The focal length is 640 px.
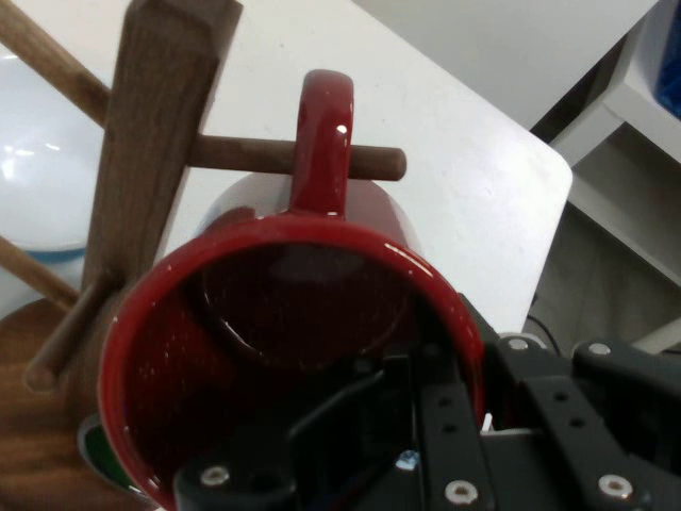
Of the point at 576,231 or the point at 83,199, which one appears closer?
the point at 83,199

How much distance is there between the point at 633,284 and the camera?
5.386ft

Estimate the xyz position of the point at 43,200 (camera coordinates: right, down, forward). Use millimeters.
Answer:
(-195, -36, 426)

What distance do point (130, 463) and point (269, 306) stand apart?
78 millimetres

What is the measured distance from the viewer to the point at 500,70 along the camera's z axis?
1.149 metres

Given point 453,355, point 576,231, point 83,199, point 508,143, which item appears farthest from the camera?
point 576,231

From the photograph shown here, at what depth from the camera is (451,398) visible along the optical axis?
0.122 meters

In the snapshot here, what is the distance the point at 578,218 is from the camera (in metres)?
1.686

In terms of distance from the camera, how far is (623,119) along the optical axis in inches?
44.03

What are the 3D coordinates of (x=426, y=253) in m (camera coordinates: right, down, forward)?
(0.073, -0.001, 0.551)

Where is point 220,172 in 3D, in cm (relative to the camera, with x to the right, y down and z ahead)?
(-9.5, -6.4, 50.6)

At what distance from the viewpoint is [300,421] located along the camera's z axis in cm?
12.4

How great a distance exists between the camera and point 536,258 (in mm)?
606

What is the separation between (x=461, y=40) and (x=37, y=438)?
985mm

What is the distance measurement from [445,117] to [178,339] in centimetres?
51.3

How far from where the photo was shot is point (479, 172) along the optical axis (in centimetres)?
63.4

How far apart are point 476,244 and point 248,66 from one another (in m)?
0.260

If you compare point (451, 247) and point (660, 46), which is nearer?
point (451, 247)

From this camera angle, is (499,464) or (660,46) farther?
(660,46)

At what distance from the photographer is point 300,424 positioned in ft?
0.403

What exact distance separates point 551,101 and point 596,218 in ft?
1.054

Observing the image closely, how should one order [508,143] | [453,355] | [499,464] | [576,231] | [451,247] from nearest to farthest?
[499,464], [453,355], [451,247], [508,143], [576,231]

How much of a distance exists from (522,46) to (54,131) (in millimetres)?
868
